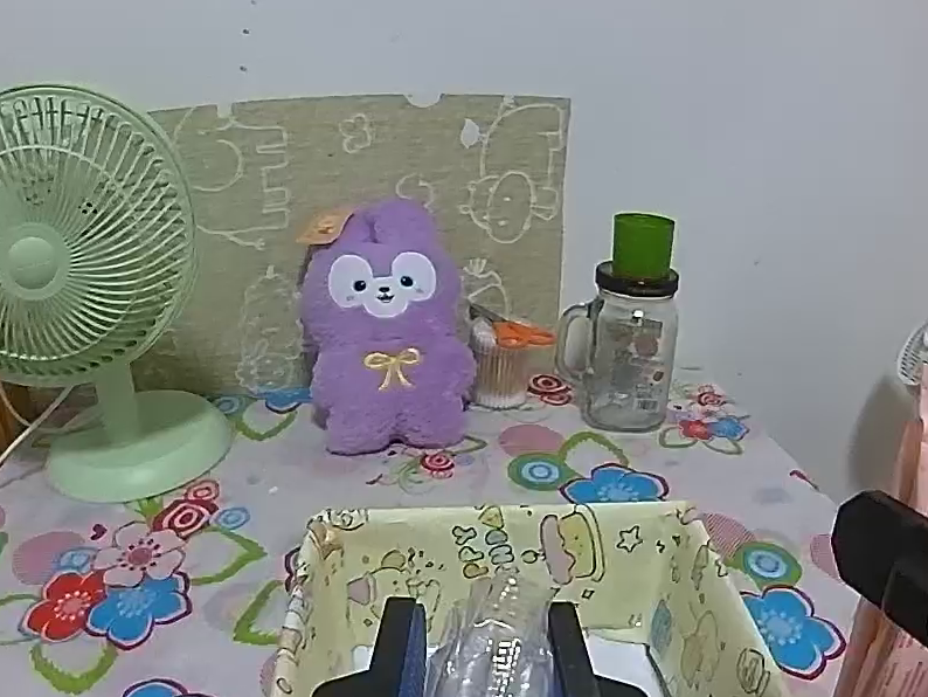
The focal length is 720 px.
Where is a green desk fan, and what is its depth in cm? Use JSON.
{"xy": [56, 296], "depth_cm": 39.6}
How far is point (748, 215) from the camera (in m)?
0.697
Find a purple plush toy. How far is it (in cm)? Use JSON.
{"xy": [389, 331], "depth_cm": 56.6}
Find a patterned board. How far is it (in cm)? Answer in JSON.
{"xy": [372, 167], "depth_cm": 61.4}
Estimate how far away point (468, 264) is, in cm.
67.4
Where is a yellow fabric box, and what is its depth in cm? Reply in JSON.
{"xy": [711, 635], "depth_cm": 29.8}
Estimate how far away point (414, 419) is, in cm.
57.8
